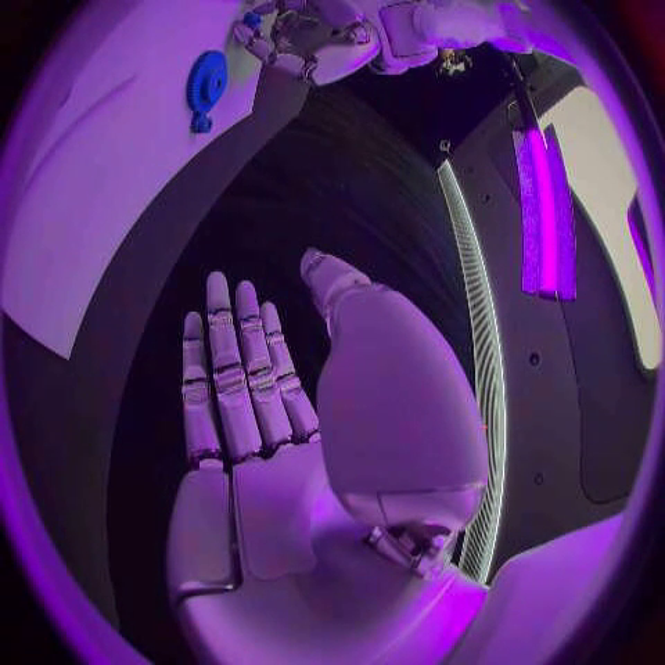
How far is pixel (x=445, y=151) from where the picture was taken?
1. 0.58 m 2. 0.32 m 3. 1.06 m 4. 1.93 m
4. 1.93 m

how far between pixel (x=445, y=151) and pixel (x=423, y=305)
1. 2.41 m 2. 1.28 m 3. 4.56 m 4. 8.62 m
1. 2.41 m

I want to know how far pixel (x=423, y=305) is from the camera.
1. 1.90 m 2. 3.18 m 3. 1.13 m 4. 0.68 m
3. 1.13 m

